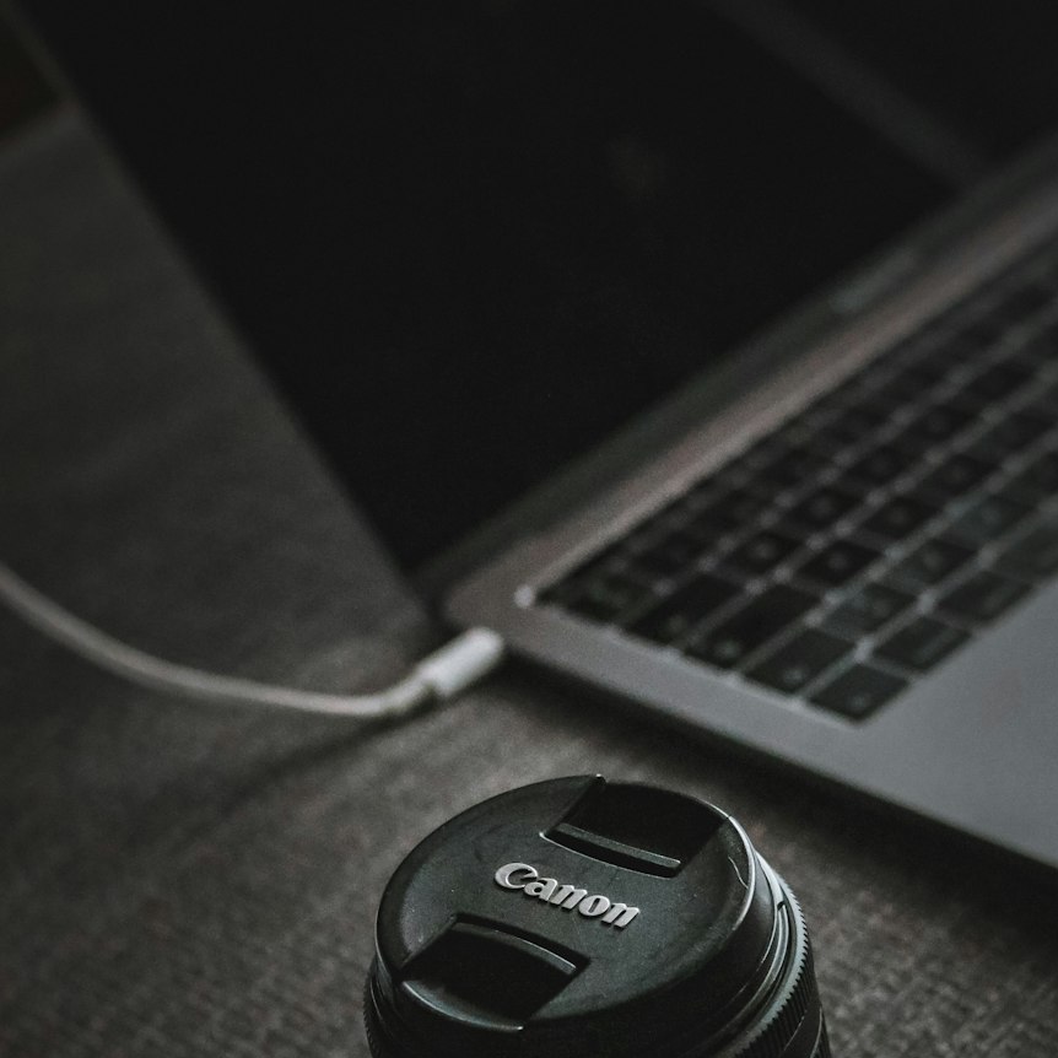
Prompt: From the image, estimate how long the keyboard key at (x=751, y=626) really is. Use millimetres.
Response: 29 mm

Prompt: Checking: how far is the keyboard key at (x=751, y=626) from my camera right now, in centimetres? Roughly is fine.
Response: 64 cm

